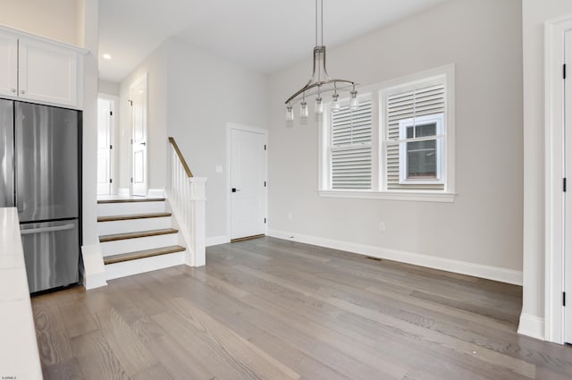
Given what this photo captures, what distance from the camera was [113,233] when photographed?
11.9 feet

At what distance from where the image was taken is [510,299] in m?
2.64

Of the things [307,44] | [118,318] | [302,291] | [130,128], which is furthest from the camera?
[130,128]

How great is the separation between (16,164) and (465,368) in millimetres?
3827

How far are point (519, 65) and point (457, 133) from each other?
0.84 m

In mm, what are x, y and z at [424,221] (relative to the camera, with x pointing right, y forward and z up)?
(1748, 3652, -396)

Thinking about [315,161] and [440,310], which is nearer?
[440,310]

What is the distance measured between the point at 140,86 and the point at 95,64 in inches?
84.5

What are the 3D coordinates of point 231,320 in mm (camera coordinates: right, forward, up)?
(-435, 2285, -1033)

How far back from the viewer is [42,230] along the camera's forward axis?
2713 millimetres

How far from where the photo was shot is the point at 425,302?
2.61 m

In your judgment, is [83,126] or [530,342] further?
[83,126]

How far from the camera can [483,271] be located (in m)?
3.21

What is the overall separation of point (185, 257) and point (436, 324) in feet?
9.67

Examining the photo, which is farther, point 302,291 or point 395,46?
point 395,46

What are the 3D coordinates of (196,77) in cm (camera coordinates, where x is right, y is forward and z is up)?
(-146, 470, 183)

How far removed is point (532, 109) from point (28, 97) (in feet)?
13.9

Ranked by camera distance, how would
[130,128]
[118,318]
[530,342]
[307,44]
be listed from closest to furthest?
[530,342] → [118,318] → [307,44] → [130,128]

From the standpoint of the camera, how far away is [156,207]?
4258mm

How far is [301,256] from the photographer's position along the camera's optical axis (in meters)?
4.19

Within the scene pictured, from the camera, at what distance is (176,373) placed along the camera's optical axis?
167cm

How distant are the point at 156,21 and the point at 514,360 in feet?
16.6

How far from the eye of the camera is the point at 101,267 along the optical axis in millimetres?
3004
